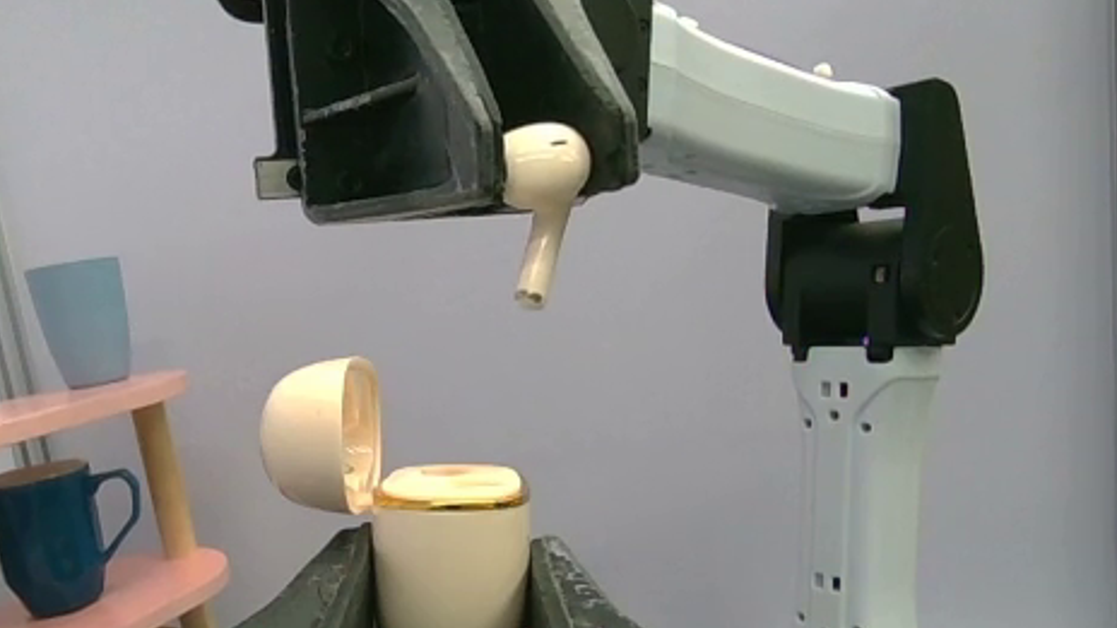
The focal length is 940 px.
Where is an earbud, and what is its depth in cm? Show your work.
Pixel: (547, 162)
Edges: (548, 123), (548, 294)
Size in pixels = 294 - 123 = 171 px
True size ~ 2.9 cm
Depth = focal length * true size / size in pixels = 940 * 2.9 / 171 = 15.9 cm
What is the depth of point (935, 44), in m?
0.724
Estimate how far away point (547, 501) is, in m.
0.871
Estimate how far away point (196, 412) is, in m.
0.934
